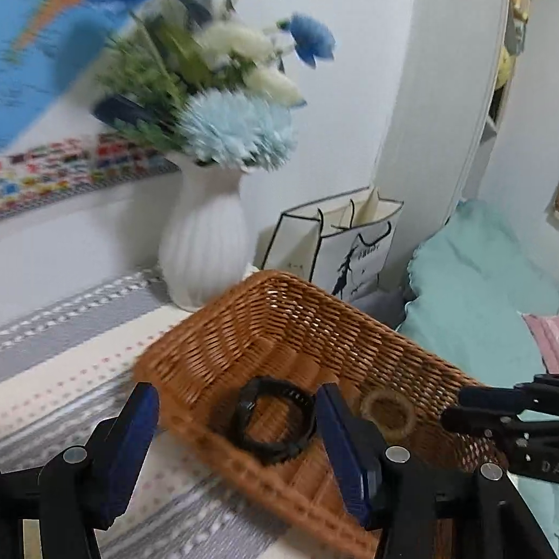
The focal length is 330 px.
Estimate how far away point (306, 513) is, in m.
0.158
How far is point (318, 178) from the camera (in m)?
0.550
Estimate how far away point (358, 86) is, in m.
0.476
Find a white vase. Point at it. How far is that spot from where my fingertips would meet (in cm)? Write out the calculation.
Where the fingertips would meet: at (239, 388), depth: about 13.1 cm
White vase: at (206, 240), depth: about 29.5 cm
Forward = object depth - fingertip depth = 29.5 - 13.1 = 16.4 cm
Right of the fingertips: about -3.0 cm
Down from the fingertips: about -8.9 cm
Total distance = sqrt(forward^2 + right^2 + down^2) = sqrt(16.4^2 + (-3.0)^2 + (-8.9)^2) = 18.9 cm
